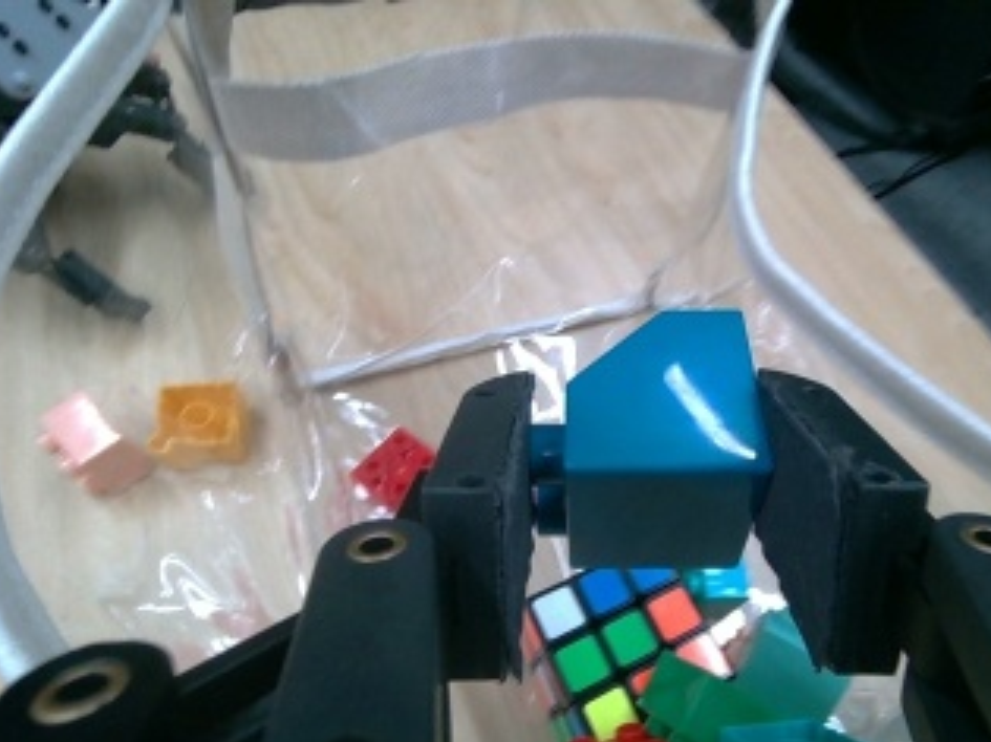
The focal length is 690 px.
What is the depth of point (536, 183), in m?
0.429
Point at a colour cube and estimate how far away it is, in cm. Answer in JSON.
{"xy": [605, 627], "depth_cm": 23.4}
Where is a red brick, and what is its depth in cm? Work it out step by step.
Pixel: (391, 466)
Edge pixels: (373, 492), (417, 439)
Size in the image = sqrt((417 - 373)^2 + (492 - 439)^2) = 69 px
Actual size ≈ 2.9 cm
Depth = focal length * actual size / size in the image = 690 * 2.9 / 69 = 29.0 cm
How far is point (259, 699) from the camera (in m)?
0.062
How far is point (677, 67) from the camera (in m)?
0.245
